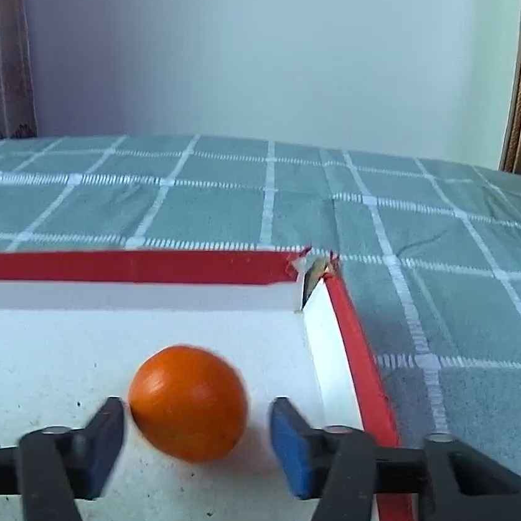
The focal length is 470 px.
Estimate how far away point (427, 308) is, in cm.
25.8
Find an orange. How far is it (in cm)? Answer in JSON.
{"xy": [187, 403], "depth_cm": 13.0}
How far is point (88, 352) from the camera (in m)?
0.23
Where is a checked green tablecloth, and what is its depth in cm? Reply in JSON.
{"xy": [514, 380], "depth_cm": 20.5}
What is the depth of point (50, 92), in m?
1.19
